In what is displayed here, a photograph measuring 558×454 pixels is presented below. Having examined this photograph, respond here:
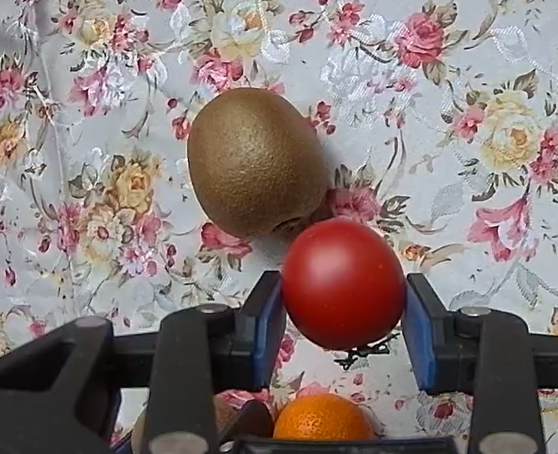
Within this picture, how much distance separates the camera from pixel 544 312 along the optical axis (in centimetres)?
20.3

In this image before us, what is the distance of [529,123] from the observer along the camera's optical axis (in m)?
0.20

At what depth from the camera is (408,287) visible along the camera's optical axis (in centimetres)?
12.8

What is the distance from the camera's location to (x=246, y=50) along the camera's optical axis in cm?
23.7

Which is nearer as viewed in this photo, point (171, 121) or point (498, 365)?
point (498, 365)

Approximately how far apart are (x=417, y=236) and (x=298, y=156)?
60mm

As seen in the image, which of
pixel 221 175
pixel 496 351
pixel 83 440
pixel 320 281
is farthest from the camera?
pixel 221 175

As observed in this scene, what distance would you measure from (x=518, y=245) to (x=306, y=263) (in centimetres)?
11.7

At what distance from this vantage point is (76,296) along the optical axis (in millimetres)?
265

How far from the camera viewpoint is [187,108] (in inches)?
9.70

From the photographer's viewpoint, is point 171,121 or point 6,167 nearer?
point 171,121

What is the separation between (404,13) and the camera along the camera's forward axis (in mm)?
215

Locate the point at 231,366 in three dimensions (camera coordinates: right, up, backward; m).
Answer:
(-0.009, -0.025, -0.097)

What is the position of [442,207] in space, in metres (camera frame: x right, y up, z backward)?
(0.064, 0.007, -0.214)

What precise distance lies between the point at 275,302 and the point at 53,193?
0.19 meters

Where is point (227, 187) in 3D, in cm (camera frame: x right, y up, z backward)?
(-1.8, 1.4, -19.7)

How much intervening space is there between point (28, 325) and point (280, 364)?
14.2 cm

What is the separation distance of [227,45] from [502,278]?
0.15 m

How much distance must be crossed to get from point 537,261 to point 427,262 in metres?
0.04

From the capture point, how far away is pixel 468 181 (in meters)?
0.21

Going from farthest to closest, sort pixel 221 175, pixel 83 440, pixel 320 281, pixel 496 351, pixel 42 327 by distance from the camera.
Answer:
pixel 42 327
pixel 221 175
pixel 320 281
pixel 496 351
pixel 83 440

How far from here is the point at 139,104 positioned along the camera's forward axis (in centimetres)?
25.1

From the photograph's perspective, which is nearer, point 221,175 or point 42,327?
point 221,175
